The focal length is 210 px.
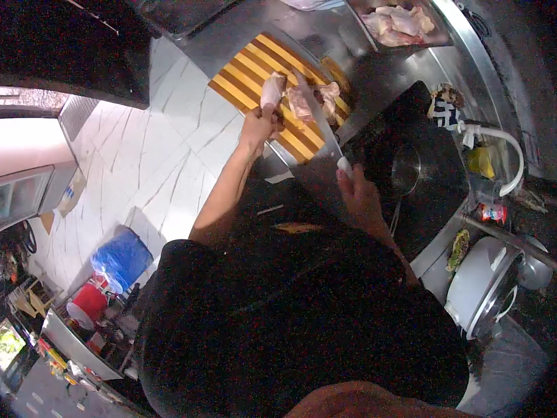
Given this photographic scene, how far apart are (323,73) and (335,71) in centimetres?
3.4

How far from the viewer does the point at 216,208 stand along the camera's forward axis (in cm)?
35.5

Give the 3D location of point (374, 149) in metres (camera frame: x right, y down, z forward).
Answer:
(0.237, -0.142, 0.471)

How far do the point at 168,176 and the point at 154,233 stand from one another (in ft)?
1.532

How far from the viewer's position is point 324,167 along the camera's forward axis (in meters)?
0.476

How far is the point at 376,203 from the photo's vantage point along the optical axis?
1.590ft

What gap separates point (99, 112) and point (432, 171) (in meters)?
1.941

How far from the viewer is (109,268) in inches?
39.39

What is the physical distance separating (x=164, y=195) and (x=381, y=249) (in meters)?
1.300

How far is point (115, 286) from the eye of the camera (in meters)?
1.057

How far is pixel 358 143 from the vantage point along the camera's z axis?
46.8 cm

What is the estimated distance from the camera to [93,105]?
1014 mm

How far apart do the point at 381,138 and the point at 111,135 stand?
5.227ft

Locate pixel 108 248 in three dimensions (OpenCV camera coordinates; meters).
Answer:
(-1.111, 0.272, 1.060)

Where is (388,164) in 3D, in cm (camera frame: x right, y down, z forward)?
(27.8, -11.0, 48.1)

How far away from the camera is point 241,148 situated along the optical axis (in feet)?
1.121

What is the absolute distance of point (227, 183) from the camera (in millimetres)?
350
